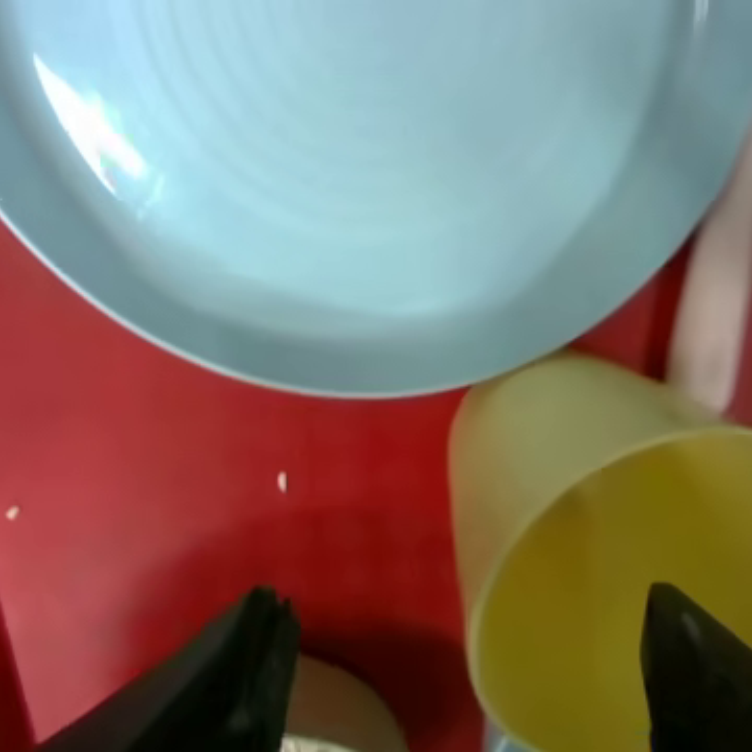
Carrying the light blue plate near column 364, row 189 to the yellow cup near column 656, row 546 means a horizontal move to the right in the frame.
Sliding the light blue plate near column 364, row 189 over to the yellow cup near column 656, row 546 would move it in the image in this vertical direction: down.
